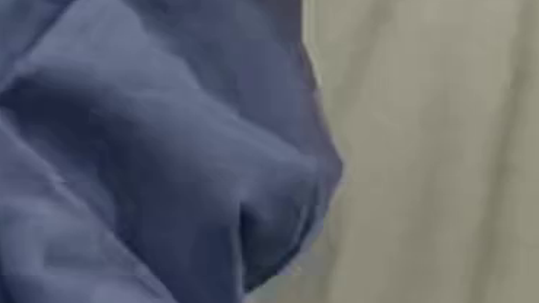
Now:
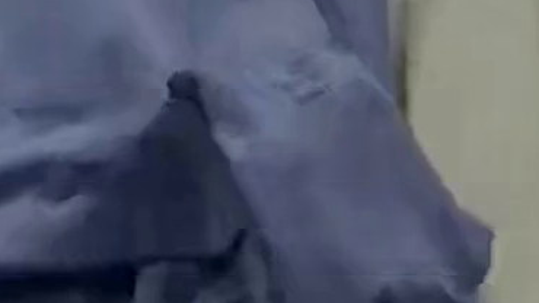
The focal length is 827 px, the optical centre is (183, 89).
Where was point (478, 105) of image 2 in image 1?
out of view
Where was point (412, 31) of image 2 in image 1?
out of view
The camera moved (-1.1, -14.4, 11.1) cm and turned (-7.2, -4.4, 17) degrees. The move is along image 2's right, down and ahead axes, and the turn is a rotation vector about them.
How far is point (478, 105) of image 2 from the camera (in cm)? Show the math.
Same point in image 1: out of view, so can't triangulate
Estimated depth ≈ 22.8 cm
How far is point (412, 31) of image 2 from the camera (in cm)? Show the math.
Same point in image 1: out of view, so can't triangulate
Estimated depth ≈ 24.5 cm
